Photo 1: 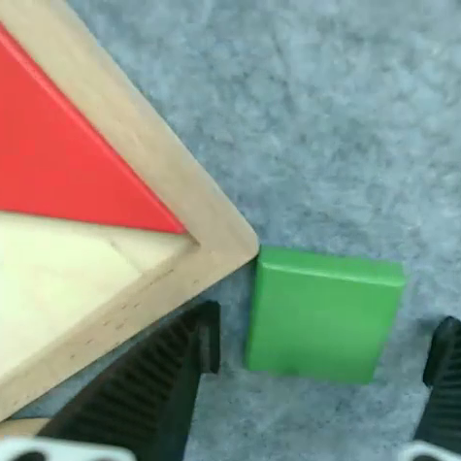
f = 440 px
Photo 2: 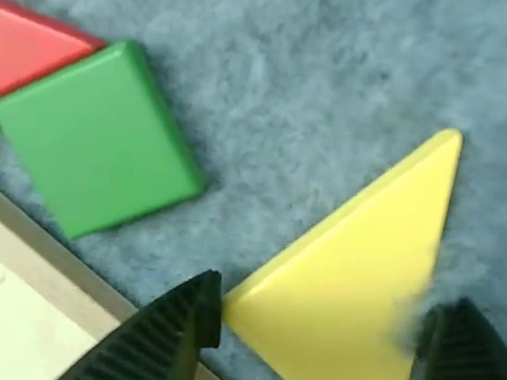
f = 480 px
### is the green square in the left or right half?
left

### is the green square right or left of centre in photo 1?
right

